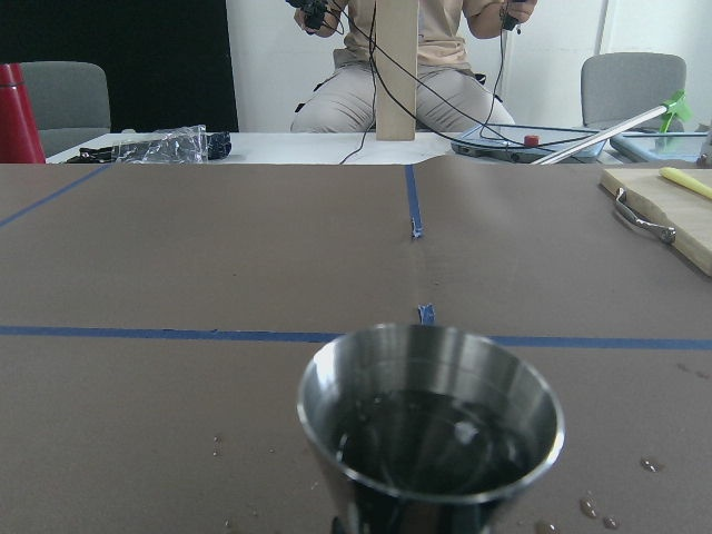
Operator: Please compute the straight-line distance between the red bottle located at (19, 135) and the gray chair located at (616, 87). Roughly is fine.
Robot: around 1.99m
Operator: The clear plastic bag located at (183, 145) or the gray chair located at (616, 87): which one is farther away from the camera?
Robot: the gray chair
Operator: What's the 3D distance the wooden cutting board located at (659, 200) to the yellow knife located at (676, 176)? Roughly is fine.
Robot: around 0.07m
